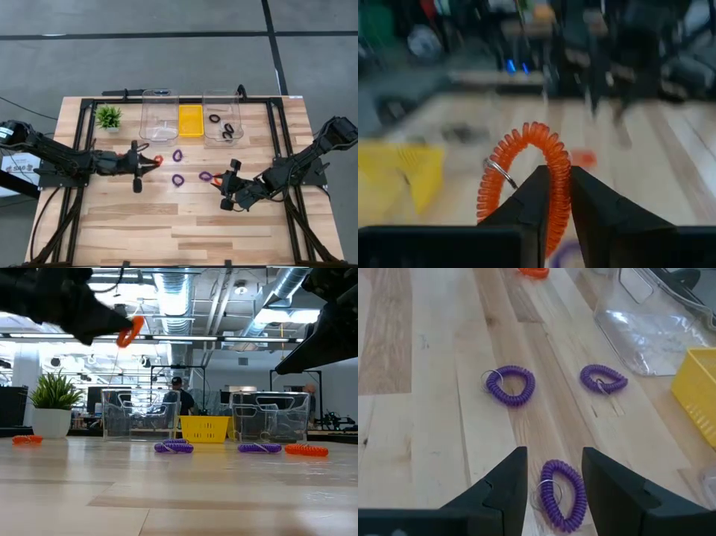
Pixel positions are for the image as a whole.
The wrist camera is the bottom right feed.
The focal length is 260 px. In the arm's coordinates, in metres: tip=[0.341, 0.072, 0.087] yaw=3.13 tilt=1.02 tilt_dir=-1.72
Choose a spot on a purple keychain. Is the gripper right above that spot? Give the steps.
Purple keychain: at (562, 493)
Going straight down, the gripper lands at: (514, 518)
Error right in the image ≈ 0.039 m
Error up in the image ≈ 0.021 m
Image right, in the arm's axes = (cos(yaw), sin(yaw)) = (cos(3.13), sin(3.13)) = (-1.000, 0.012)
Image up, in the arm's axes = (-sin(yaw), cos(yaw)) = (-0.012, -1.000)
Move = error right * image right + error up * image up = 0.039 * (-1.000, 0.012) + 0.021 * (-0.012, -1.000) = (-0.039, -0.021) m
New position = tip + move = (0.341, 0.072) + (-0.039, -0.021) = (0.302, 0.051) m
Distance to move = sqrt((-0.039)^2 + (-0.021)^2) = 0.044 m
Lined up (within 0.02 m)? 0.044 >= 0.02, so no
